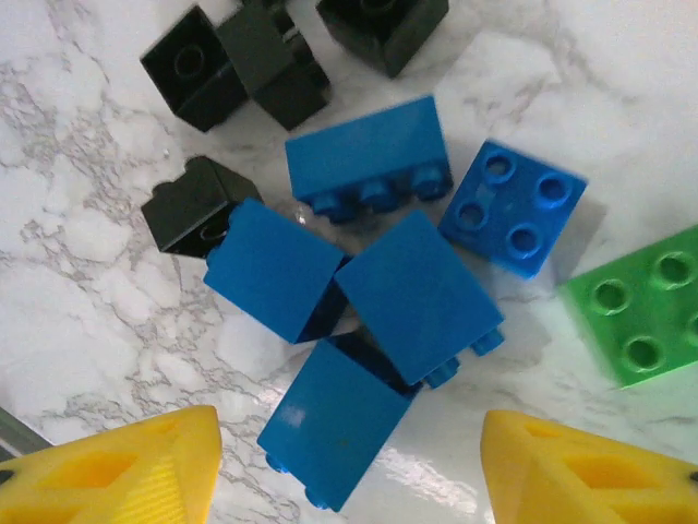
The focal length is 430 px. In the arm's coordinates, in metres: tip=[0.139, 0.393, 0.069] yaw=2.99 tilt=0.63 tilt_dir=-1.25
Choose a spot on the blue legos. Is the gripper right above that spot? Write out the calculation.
Blue legos: pixel (376, 257)
Spot straight below the gripper: (382, 408)
Gap right in the image ≈ -0.001 m
Gap up in the image ≈ 0.042 m
Image right, in the arm's axes = (cos(yaw), sin(yaw)) = (cos(2.99), sin(2.99)) = (-0.989, 0.151)
Image up, in the arm's axes = (-sin(yaw), cos(yaw)) = (-0.151, -0.989)
Move = gap right × image right + gap up × image up = -0.001 × (-0.989, 0.151) + 0.042 × (-0.151, -0.989) = (-0.005, -0.042) m
Target = tip + move = (0.139, 0.393) + (-0.005, -0.042) = (0.134, 0.351) m
Distance to move = √((-0.005)² + (-0.042)²) = 0.042 m
Lined up (within 0.02 m)? 0.042 ≥ 0.02, so no
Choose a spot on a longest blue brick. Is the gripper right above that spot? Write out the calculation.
Longest blue brick: pixel (365, 153)
Spot straight below the gripper: (382, 408)
Gap right in the image ≈ -0.004 m
Gap up in the image ≈ 0.073 m
Image right, in the arm's axes = (cos(yaw), sin(yaw)) = (cos(2.99), sin(2.99)) = (-0.989, 0.151)
Image up, in the arm's axes = (-sin(yaw), cos(yaw)) = (-0.151, -0.989)
Move = gap right × image right + gap up × image up = -0.004 × (-0.989, 0.151) + 0.073 × (-0.151, -0.989) = (-0.007, -0.073) m
Target = tip + move = (0.139, 0.393) + (-0.007, -0.073) = (0.132, 0.320) m
Distance to move = √((-0.007)² + (-0.073)²) = 0.073 m
Lined up (within 0.02 m)? 0.073 ≥ 0.02, so no
